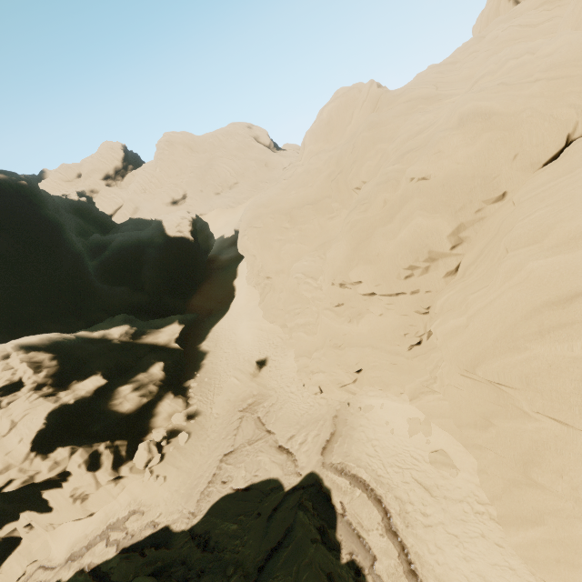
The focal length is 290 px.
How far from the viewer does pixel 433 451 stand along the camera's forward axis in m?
13.2

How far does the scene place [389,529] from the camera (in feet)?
38.8

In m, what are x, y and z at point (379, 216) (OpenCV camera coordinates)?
(4.46, -3.73, 14.65)

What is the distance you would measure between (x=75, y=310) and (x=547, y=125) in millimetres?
42892

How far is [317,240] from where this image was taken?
23.3 m

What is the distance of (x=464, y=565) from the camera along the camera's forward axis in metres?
10.1

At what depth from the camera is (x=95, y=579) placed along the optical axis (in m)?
15.2

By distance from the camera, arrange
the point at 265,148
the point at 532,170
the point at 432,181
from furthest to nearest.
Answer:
the point at 265,148, the point at 432,181, the point at 532,170

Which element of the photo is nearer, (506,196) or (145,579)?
(506,196)

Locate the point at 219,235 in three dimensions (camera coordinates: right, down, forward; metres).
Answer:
(-16.83, -12.97, 68.62)

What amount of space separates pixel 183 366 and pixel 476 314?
26.5m

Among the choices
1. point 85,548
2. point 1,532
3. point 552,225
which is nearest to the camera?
point 552,225

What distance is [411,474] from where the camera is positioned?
13.0 metres

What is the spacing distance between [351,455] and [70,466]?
16.7m

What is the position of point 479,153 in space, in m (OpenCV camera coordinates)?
(6.89, -5.03, 10.63)

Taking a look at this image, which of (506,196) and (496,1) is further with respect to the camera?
(496,1)

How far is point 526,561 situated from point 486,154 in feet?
44.8

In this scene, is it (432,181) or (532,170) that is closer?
(532,170)

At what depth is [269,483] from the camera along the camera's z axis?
612 inches

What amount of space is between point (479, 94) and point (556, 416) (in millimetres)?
11595

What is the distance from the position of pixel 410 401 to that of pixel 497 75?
15259mm

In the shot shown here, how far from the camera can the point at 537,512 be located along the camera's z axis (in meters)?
8.95

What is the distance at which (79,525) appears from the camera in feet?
60.1
